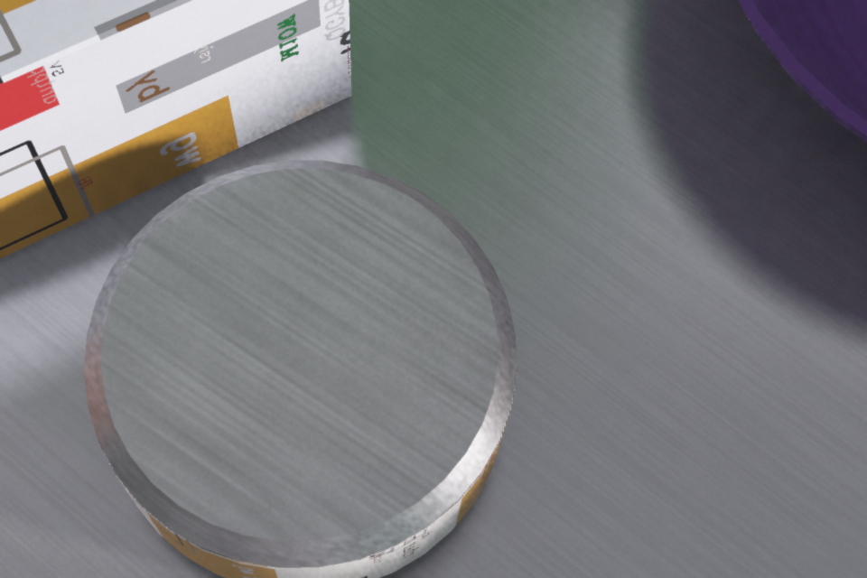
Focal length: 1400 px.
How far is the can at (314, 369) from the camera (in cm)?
27.2
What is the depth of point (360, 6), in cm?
34.3
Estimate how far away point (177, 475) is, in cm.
26.2
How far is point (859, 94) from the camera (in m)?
0.326
